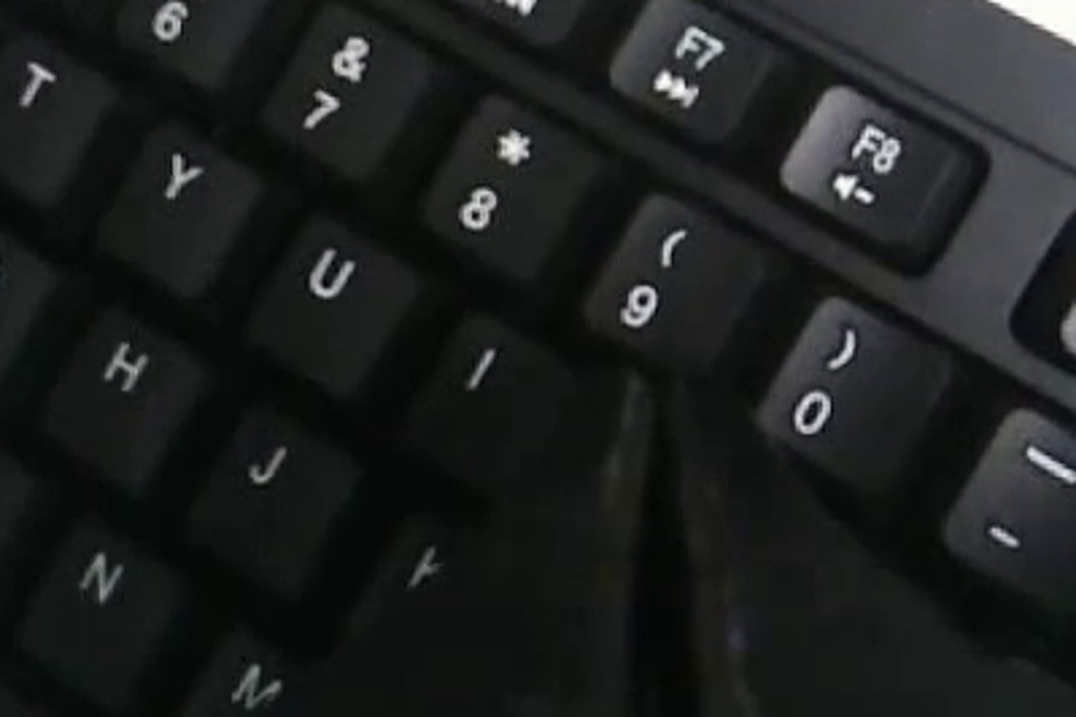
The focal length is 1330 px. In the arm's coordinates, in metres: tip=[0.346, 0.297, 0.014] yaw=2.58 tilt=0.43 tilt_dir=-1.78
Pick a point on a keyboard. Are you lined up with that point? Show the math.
Keyboard: pixel (459, 332)
Going straight down, the gripper lands at: (662, 527)
Offset right in the image ≈ -0.021 m
Offset up in the image ≈ 0.018 m
Image right, in the arm's axes = (cos(yaw), sin(yaw)) = (cos(2.58), sin(2.58)) = (-0.846, 0.533)
Image up, in the arm's axes = (-sin(yaw), cos(yaw)) = (-0.533, -0.846)
Move = offset right × image right + offset up × image up = -0.021 × (-0.846, 0.533) + 0.018 × (-0.533, -0.846) = (0.008, -0.026) m
New position = tip + move = (0.346, 0.297) + (0.008, -0.026) = (0.354, 0.271) m
Distance to move = √(0.008² + (-0.026)²) = 0.027 m
Lined up (within 0.02 m)? 0.027 ≥ 0.02, so no
